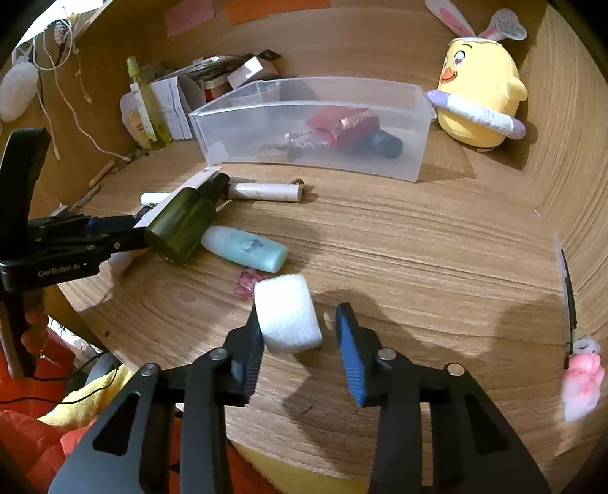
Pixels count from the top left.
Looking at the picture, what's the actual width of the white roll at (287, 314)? around 2.6 centimeters
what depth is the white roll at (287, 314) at around 10.0 centimeters
